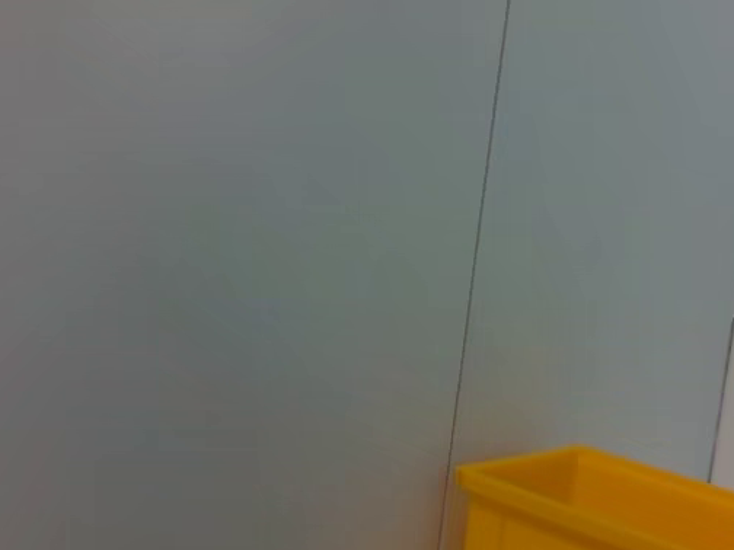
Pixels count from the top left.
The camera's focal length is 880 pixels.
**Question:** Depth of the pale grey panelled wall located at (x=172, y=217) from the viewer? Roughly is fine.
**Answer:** 15 in

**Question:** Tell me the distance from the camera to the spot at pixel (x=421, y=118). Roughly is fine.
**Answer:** 20 in

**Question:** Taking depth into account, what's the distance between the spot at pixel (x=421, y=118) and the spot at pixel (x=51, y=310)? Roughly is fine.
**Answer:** 9 in

